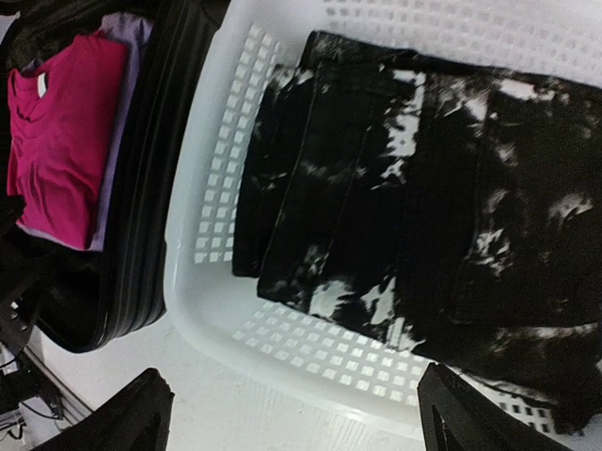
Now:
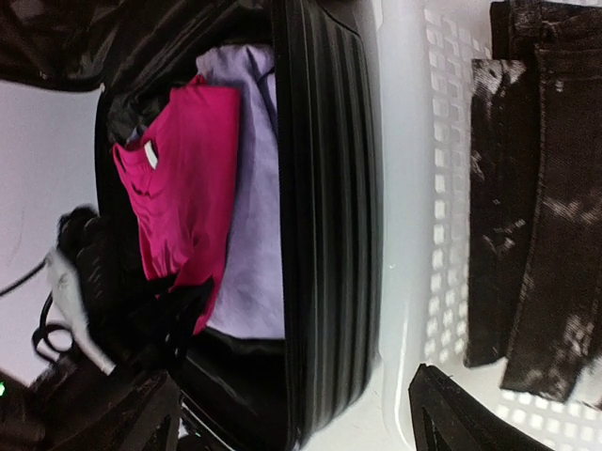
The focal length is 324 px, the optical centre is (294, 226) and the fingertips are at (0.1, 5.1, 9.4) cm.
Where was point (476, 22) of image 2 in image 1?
[292, 41]
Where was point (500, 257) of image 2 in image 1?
[263, 194]
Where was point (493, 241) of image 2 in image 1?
[260, 182]
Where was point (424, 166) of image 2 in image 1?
[214, 119]
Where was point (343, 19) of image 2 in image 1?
[218, 17]
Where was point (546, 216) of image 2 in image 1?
[301, 173]
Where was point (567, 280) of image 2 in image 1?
[311, 219]
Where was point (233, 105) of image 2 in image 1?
[120, 60]
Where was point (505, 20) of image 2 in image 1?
[312, 43]
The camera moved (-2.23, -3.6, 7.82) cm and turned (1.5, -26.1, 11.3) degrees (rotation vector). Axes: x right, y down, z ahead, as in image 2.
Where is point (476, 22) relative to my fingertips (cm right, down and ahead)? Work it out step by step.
Match in image 1: (292, 41)
Lens distortion: too large to triangulate
Depth by eye ~ 12.0 cm
Right of the camera ~ 9.0 cm
Down from the camera ~ -10.1 cm
From the fingertips = (right, down, depth) - fingertips = (9.0, -10.1, 12.0) - (0.1, 5.1, 9.4) = (8.9, -15.2, 2.6) cm
Between the fingers? no
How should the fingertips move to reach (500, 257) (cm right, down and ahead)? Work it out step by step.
Match in image 1: (263, 194)
Lens distortion: too large to triangulate
Depth by eye ~ 13.0 cm
Right of the camera ~ 9.6 cm
Down from the camera ~ 1.5 cm
From the fingertips = (right, down, depth) - fingertips = (9.6, 1.5, 13.0) - (0.1, 5.1, 9.4) = (9.5, -3.6, 3.6) cm
Between the fingers? no
